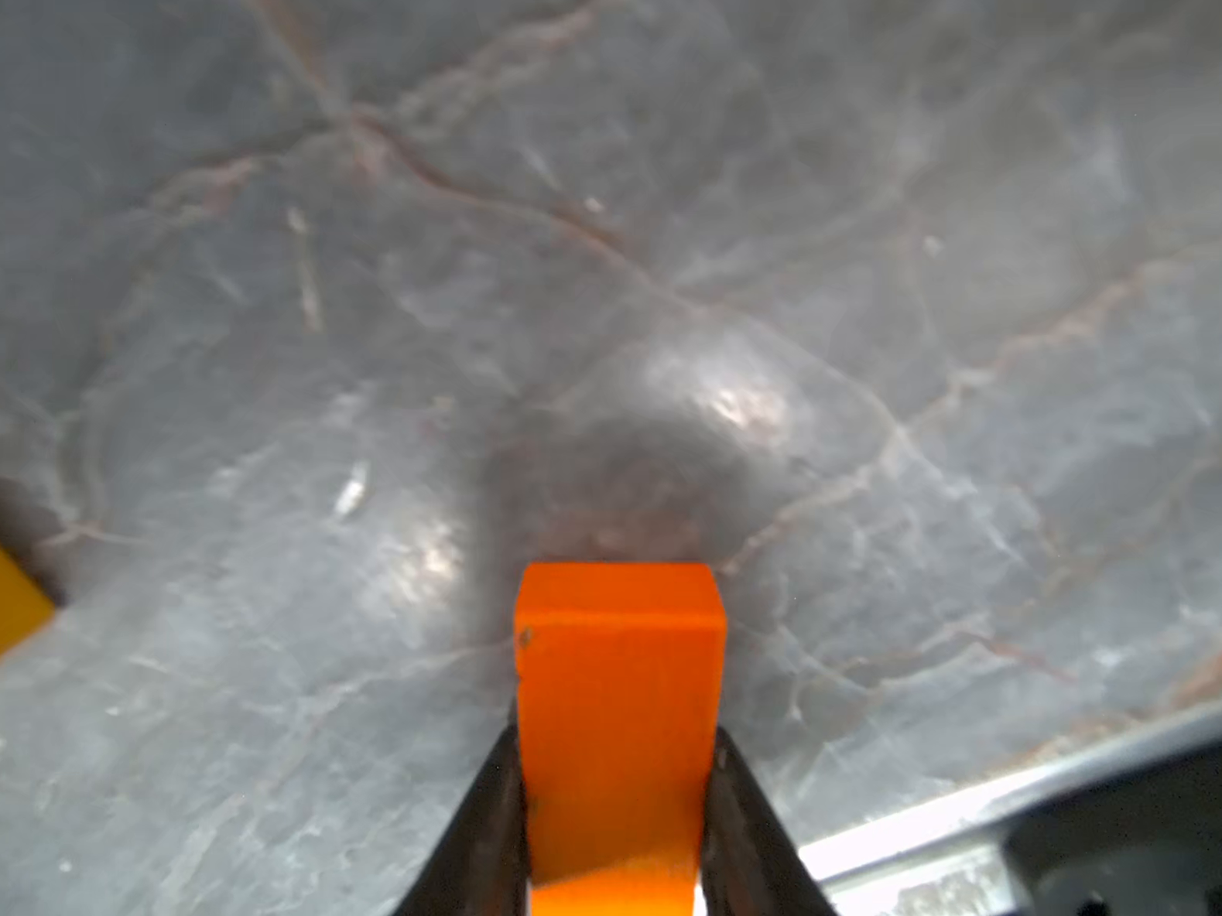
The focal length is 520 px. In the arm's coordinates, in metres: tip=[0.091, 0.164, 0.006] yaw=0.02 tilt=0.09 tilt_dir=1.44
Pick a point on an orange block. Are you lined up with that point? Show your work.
Orange block: at (619, 671)
Spot straight below the gripper: (629, 749)
Gap right in the picture ≈ -0.002 m
Gap up in the picture ≈ 0.029 m
Picture right, in the arm's axes = (cos(yaw), sin(yaw)) = (cos(0.02), sin(0.02)) = (1.000, 0.020)
Picture up, in the arm's axes = (-sin(yaw), cos(yaw)) = (-0.020, 1.000)
Move = gap right · picture right + gap up · picture up = -0.002 · (1.000, 0.020) + 0.029 · (-0.020, 1.000) = (-0.003, 0.029) m
Target = tip + move = (0.091, 0.164) + (-0.003, 0.029) = (0.088, 0.193) m
Length of the move = √((-0.003)² + 0.029²) = 0.029 m
Lined up (within 0.02 m)? 0.029 ≥ 0.02, so no
